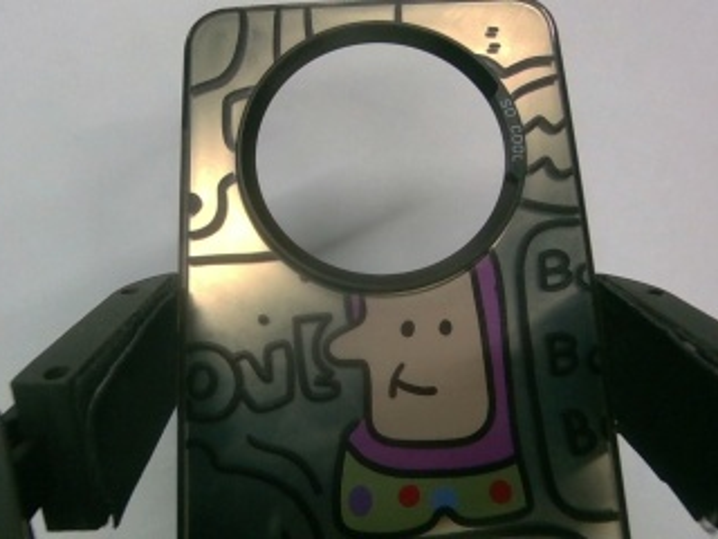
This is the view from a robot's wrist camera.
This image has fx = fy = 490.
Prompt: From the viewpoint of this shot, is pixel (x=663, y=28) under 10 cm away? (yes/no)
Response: No.

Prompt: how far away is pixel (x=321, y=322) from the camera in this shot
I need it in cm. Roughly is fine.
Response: 8 cm.

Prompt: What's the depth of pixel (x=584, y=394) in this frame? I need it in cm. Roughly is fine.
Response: 8 cm.

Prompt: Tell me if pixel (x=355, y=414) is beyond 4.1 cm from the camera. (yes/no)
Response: Yes.

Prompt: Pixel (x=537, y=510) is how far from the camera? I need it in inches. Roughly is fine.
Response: 3 in.

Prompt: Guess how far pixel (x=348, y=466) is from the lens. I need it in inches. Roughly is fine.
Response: 3 in.

